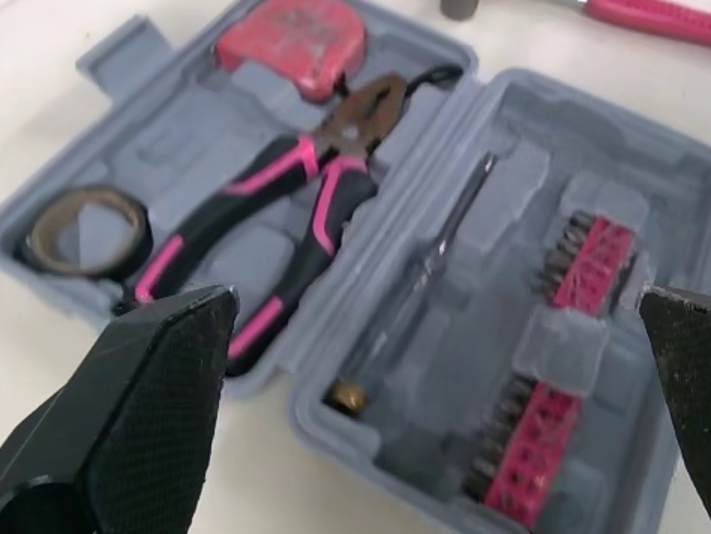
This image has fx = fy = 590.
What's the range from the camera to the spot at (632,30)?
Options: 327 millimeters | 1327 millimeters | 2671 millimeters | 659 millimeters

327 millimeters

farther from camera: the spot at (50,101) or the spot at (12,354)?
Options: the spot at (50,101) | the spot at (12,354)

the spot at (50,101)

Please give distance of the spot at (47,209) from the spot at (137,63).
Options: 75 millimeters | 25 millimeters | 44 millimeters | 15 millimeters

75 millimeters

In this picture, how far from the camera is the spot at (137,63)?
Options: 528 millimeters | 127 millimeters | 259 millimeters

259 millimeters

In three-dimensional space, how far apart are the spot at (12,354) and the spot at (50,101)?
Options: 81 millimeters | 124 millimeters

124 millimeters

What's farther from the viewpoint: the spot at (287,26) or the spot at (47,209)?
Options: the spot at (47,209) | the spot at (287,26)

the spot at (287,26)

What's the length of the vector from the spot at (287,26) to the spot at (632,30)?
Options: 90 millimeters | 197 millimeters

197 millimeters

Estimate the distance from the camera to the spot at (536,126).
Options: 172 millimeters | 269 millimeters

269 millimeters

